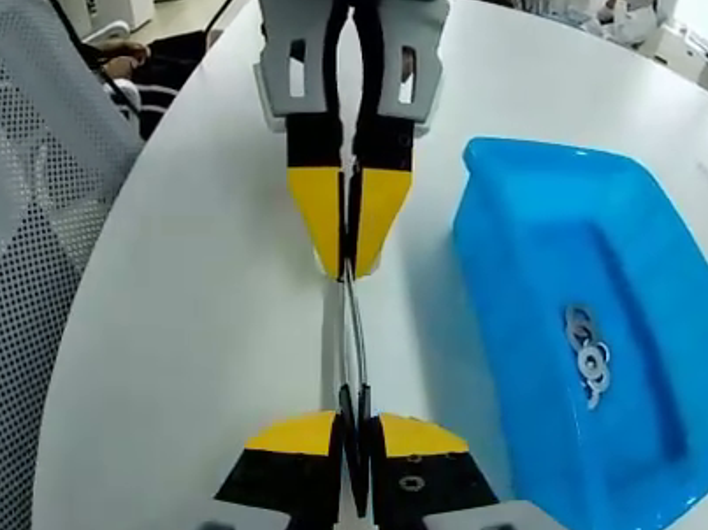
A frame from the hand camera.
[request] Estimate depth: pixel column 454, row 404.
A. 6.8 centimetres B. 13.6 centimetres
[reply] B
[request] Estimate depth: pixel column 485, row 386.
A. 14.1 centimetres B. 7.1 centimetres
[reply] A
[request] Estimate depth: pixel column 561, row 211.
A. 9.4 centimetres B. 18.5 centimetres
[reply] B
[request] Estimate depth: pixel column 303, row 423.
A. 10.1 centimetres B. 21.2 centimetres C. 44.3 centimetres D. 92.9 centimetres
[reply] A
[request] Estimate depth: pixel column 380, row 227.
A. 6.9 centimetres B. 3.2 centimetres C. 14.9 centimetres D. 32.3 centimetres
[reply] C
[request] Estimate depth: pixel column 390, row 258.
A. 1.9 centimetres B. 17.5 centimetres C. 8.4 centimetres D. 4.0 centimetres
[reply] B
